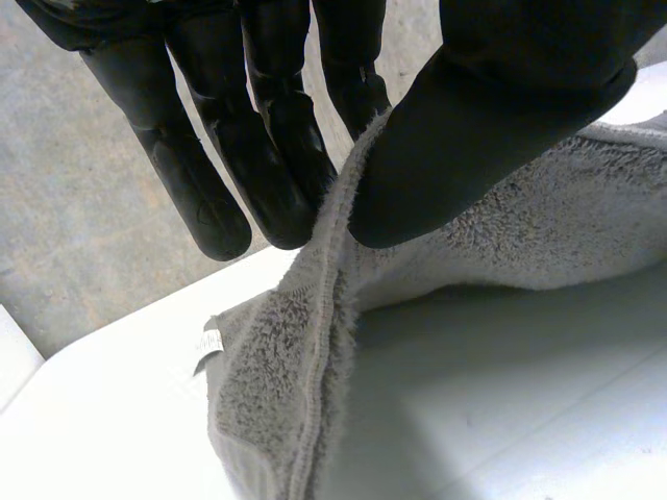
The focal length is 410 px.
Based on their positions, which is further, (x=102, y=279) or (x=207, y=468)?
(x=102, y=279)

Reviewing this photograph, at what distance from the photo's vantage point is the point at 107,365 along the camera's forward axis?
504 mm

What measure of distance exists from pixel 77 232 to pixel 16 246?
8.2cm

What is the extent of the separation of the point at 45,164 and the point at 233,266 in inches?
11.78

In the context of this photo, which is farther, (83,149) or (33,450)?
(83,149)

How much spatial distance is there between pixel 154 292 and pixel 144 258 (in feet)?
0.186

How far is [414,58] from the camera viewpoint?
68.2 cm

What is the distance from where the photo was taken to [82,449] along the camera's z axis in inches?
14.20

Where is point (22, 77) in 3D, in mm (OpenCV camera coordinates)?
(-416, -235, 541)

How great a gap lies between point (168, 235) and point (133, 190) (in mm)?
84

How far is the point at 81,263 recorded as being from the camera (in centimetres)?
61.2

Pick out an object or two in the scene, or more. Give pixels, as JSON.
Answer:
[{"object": "small white label", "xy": [211, 342]}]

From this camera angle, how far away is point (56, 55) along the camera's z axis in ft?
1.792

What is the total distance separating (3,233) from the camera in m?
0.575

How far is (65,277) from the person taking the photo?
0.610 metres

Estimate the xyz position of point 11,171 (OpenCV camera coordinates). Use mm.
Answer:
(-446, -114, 561)

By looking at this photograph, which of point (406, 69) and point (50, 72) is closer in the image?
point (50, 72)

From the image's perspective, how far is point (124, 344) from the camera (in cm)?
54.3
